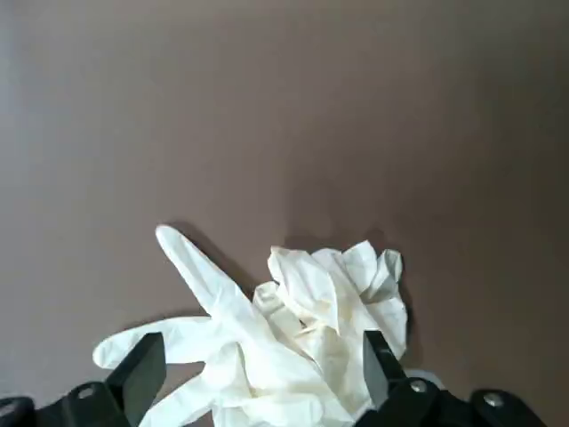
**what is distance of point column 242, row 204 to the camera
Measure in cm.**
Point column 242, row 204 sits about 24.5 centimeters away.

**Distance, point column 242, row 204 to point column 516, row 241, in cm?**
Roughly 20.7 centimeters.

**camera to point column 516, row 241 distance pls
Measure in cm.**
Somewhere near 25.8 centimeters.

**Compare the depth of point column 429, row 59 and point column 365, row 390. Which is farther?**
Point column 429, row 59 is further away.

